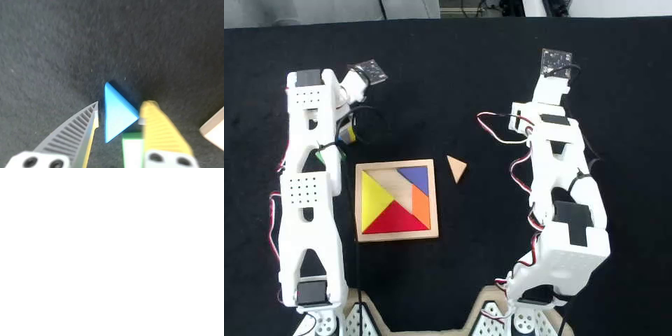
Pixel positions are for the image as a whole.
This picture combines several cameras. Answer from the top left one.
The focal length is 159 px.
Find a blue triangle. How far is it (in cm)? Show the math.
Pixel: (115, 113)
Edges: (104, 112), (138, 112)
Size in the image = 138 - 104 = 34 px
Actual size ≈ 2.2 cm
Depth = focal length * actual size / size in the image = 159 * 2.2 / 34 = 10.3 cm
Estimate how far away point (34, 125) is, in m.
0.117
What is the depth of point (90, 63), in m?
0.094
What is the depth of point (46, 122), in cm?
11.4
